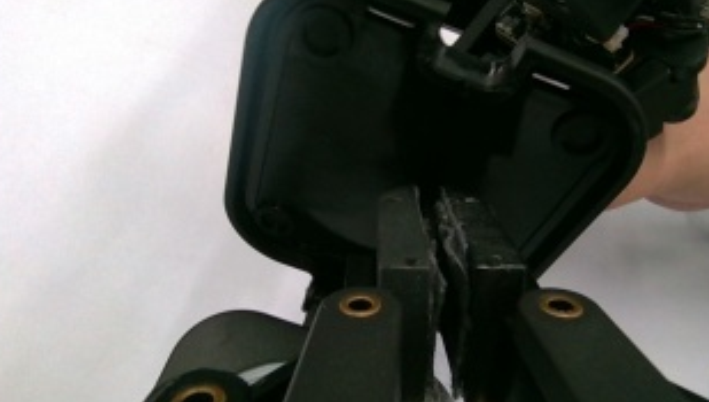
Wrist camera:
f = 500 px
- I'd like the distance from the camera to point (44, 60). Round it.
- Point (44, 60) sits about 26cm away.
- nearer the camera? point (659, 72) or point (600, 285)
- Point (659, 72).
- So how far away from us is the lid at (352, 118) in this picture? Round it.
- About 9cm.
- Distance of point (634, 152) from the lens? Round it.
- About 9cm.
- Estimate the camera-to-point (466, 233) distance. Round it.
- Estimated at 8cm.
